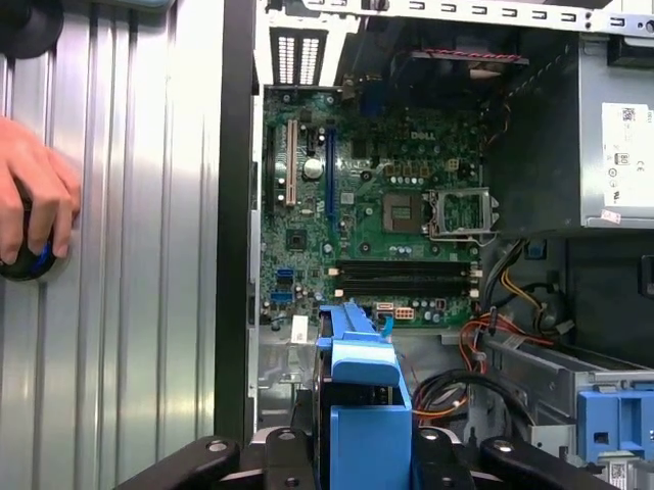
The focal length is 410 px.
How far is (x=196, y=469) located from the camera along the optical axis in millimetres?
92

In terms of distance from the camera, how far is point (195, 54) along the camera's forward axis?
428 mm

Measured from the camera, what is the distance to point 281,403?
0.422 m

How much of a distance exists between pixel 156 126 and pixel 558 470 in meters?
0.442

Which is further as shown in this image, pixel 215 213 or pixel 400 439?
pixel 215 213

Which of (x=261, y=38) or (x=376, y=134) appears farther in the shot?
(x=376, y=134)

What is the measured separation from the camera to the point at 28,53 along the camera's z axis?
40.8 centimetres

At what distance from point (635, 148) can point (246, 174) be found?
286 mm

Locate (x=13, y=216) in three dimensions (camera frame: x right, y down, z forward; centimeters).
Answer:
(-26.9, -2.9, 34.3)

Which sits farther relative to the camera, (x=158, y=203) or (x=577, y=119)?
(x=158, y=203)

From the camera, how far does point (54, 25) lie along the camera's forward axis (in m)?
0.411

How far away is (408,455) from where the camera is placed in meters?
0.107

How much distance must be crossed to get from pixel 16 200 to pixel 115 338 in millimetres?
158

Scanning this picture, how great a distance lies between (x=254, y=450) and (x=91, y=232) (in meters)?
0.384

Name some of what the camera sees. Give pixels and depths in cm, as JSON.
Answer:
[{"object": "blue caddy", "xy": [363, 408], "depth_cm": 11.1}, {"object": "motherboard", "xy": [378, 214], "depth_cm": 42.3}]

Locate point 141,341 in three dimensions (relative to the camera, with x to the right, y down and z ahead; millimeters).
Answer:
(-191, 94, 414)

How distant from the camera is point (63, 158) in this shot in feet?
1.348

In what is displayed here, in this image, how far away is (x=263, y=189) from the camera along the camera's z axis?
0.408 m
